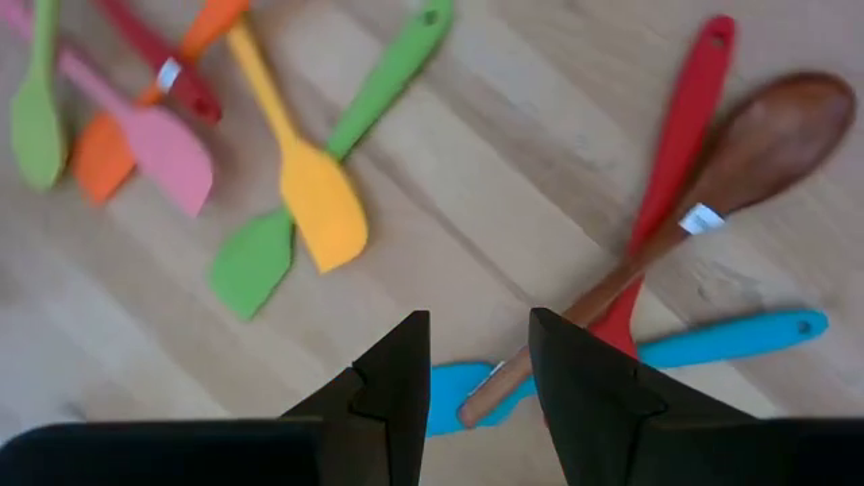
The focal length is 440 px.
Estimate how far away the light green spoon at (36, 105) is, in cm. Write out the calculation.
Real size ≈ 8.9 cm
Opposite edges: (32, 38), (42, 189)
Apparent size = √((42 - 32)² + (189 - 38)²) = 151 px
Depth = focal length · real size / apparent size = 440 · 8.9 / 151 = 25.9 cm
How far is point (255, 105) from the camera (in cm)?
23.7
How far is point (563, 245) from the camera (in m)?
0.21
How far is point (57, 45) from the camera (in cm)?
24.2
